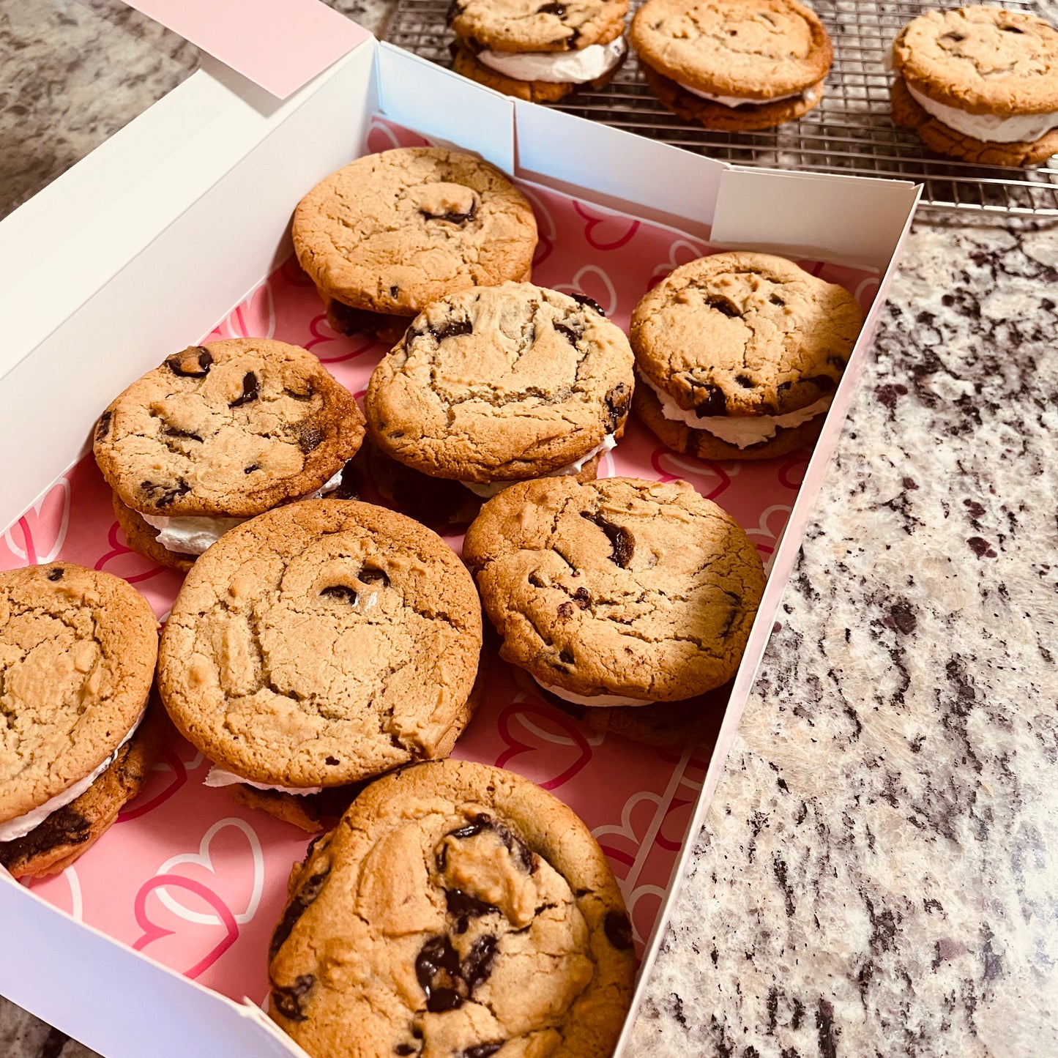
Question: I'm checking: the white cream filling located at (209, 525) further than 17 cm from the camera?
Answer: yes

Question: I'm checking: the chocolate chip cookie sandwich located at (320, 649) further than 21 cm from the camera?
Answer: yes

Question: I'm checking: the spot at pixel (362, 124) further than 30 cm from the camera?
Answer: yes

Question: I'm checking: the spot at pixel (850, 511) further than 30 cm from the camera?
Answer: yes

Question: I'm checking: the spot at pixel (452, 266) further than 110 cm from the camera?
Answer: no

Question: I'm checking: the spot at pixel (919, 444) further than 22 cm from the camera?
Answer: yes

